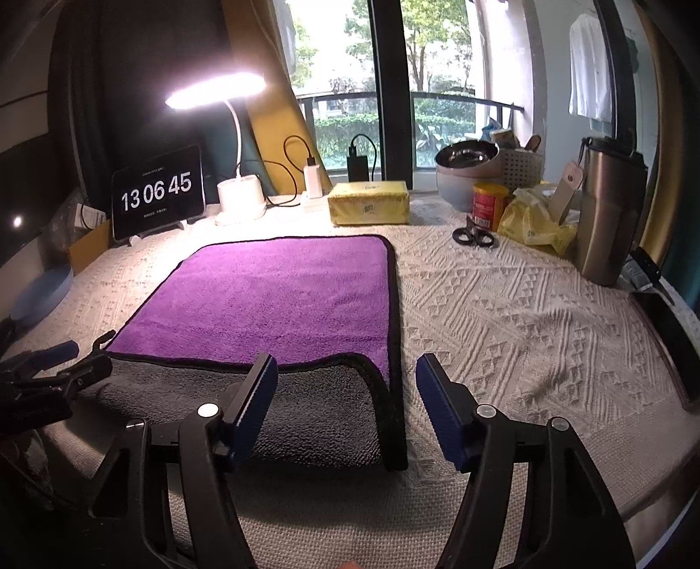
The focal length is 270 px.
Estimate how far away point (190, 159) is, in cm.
48.9
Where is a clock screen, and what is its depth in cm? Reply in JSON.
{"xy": [157, 195], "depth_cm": 47.3}
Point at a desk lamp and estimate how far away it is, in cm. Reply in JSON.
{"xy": [238, 193], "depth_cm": 48.6}
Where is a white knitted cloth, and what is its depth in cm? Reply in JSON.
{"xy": [502, 314], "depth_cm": 20.8}
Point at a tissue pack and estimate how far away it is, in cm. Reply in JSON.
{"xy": [370, 202], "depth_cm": 38.1}
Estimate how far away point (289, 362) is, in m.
0.19
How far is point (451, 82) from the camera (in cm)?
185.7
